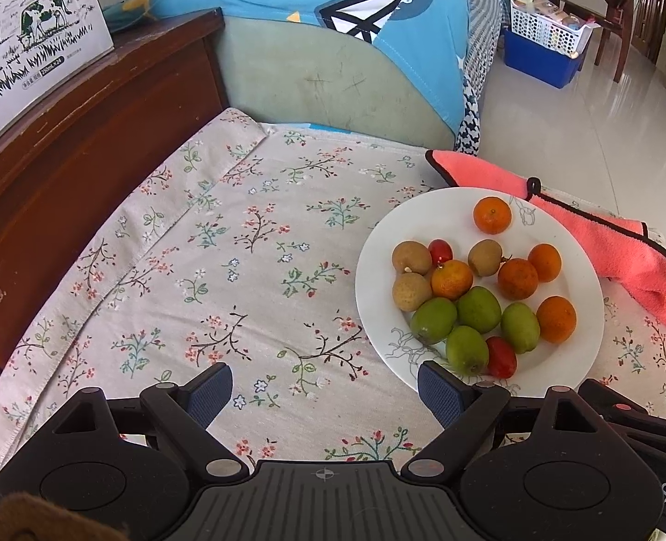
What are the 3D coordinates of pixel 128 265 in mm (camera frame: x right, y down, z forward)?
(-203, -7, 303)

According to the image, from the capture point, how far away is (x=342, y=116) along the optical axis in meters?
0.41

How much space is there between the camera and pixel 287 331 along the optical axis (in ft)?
0.81

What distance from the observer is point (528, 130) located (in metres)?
0.98

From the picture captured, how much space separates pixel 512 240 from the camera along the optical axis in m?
0.27

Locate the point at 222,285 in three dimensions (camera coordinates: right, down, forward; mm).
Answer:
(-92, 12, 278)

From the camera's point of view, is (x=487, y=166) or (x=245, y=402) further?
(x=487, y=166)

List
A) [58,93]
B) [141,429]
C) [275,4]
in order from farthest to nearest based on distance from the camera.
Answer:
[275,4] → [58,93] → [141,429]

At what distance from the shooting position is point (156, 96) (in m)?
0.32

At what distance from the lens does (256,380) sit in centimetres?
22.8

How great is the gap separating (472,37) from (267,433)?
841mm

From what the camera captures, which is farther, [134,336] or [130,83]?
[130,83]

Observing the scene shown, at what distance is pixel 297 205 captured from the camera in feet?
1.09

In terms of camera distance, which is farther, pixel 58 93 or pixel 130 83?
pixel 130 83

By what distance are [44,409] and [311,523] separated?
1.057 ft

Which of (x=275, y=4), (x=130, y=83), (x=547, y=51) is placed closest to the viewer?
(x=130, y=83)

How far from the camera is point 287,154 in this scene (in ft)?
1.29

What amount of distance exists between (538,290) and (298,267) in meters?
0.20

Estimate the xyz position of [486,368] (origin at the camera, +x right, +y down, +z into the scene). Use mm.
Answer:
(102, 64, 206)

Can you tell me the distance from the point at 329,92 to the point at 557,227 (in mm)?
297

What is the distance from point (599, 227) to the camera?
0.24 m

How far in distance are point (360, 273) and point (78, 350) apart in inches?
10.57

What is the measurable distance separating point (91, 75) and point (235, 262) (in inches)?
9.12
